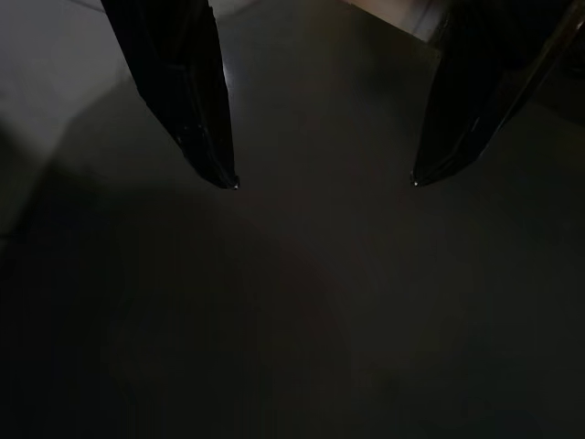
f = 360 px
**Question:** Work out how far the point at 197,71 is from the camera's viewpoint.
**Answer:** 7.3 centimeters.

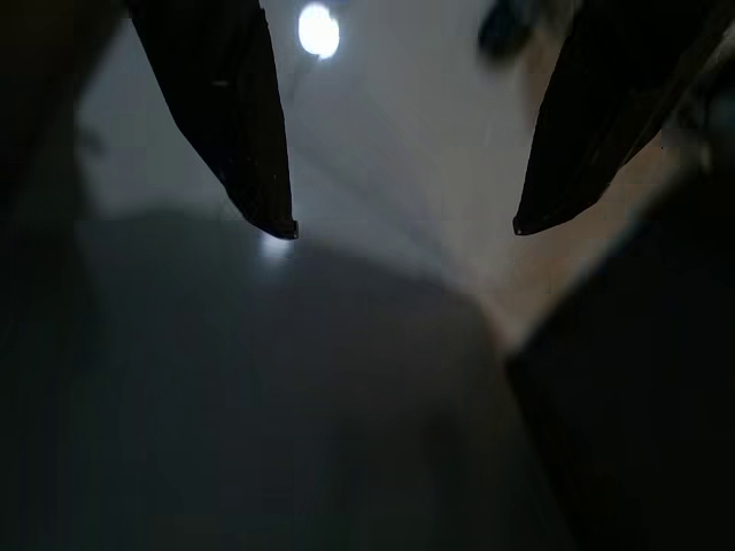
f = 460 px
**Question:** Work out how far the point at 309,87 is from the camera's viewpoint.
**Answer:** 65.7 centimeters.

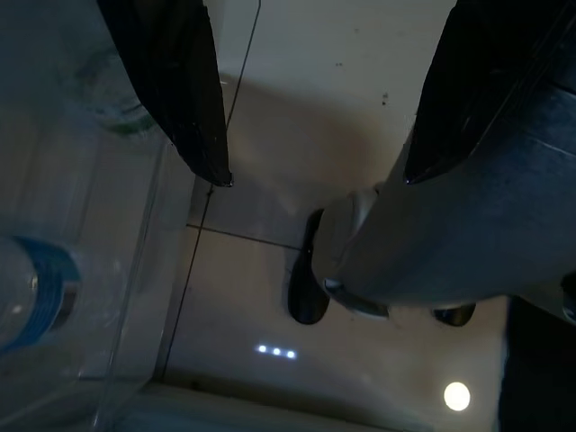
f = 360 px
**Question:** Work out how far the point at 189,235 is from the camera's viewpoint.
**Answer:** 59.8 centimeters.

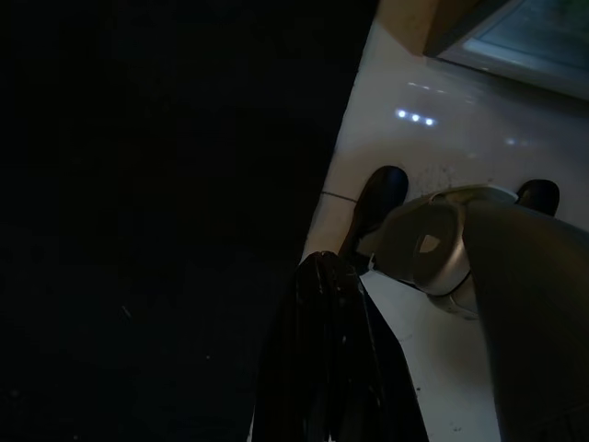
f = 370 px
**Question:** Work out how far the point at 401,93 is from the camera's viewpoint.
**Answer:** 56.1 centimeters.

